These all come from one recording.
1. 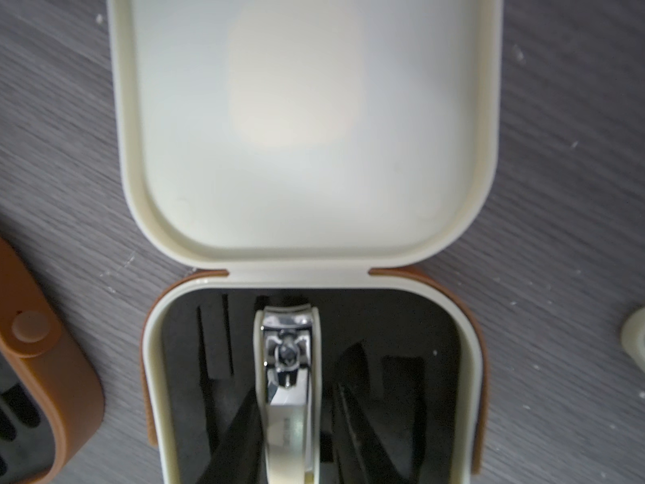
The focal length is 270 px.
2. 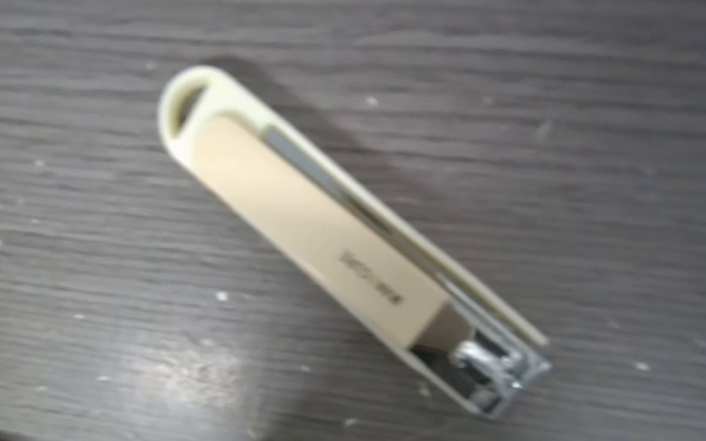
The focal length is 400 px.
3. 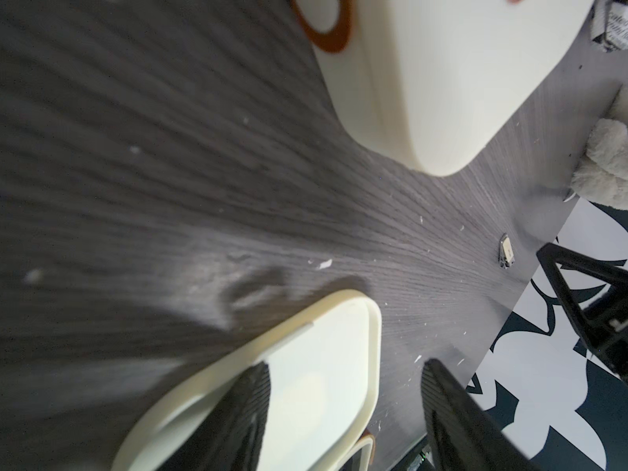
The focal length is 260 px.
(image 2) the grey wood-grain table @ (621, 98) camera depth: 81 mm
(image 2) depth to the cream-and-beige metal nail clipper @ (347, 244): 73 mm
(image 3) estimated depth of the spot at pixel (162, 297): 69 mm
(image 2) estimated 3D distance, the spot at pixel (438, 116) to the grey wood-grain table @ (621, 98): 33 mm
